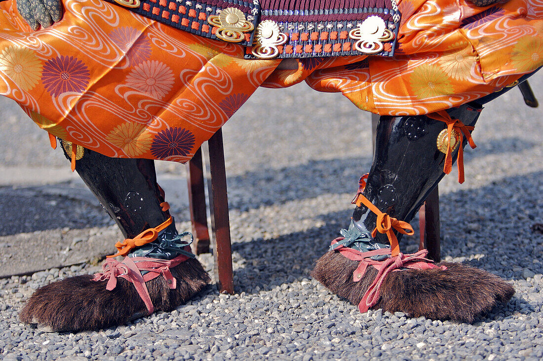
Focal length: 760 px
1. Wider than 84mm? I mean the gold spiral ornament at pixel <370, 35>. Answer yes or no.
no
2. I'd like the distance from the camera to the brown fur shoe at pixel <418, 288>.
around 102.8cm
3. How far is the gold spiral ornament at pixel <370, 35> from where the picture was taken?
around 98.7cm
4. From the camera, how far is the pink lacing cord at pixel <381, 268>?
around 105.7cm
